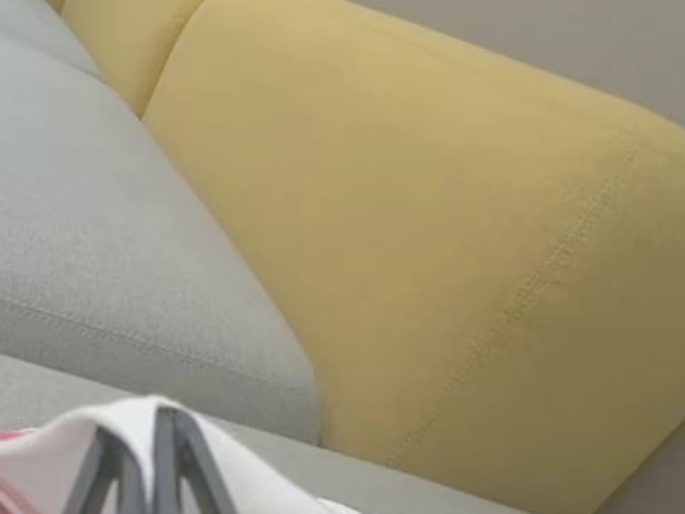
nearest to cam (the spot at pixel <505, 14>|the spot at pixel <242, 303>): The spot at pixel <242, 303>.
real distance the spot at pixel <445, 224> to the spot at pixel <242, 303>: 0.202 metres.
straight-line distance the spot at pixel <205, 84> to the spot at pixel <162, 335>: 0.829 metres.
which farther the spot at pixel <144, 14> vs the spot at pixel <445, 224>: The spot at pixel <144, 14>.
